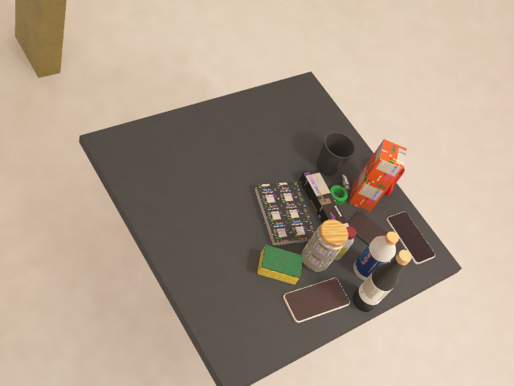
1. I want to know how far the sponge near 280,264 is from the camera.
~1.66 m
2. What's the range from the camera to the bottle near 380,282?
~1.59 m
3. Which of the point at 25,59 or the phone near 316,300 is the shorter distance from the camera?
The phone near 316,300
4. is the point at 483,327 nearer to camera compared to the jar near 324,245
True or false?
False
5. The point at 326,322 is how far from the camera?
~1.65 m
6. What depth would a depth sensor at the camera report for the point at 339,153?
~1.92 m
